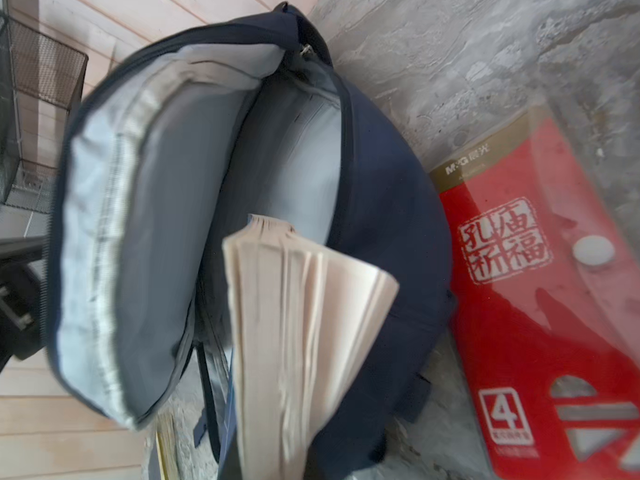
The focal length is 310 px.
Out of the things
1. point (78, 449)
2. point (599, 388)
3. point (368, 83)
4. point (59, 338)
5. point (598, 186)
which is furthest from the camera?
point (78, 449)

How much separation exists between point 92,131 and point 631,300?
212mm

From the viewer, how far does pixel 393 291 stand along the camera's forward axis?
0.249 feet

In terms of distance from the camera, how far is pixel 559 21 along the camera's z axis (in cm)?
19.9

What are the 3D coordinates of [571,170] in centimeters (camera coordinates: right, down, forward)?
(11.6, -3.1, 17.2)

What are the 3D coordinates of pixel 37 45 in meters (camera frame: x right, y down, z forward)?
(-0.452, -0.295, 0.438)

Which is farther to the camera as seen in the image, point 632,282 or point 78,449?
point 78,449

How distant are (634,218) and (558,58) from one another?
0.090 m

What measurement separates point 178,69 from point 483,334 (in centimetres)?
18.6

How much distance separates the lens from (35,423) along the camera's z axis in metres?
0.554

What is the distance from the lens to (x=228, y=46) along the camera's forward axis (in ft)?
0.447

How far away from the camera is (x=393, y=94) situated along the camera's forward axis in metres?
0.282

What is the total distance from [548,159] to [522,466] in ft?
0.451

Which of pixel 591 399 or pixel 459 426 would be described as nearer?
pixel 591 399

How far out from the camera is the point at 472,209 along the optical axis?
0.202 meters

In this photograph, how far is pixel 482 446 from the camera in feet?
0.579

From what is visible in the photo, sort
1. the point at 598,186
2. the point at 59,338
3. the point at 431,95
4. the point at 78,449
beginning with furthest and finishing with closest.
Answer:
the point at 78,449
the point at 431,95
the point at 598,186
the point at 59,338

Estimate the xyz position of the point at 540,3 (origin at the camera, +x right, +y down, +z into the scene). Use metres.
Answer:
(0.124, -0.128, 0.209)

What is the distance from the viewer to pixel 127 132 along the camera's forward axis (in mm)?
89

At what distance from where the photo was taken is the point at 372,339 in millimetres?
75

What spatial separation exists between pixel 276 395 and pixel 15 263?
195mm

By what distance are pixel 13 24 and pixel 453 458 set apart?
688mm
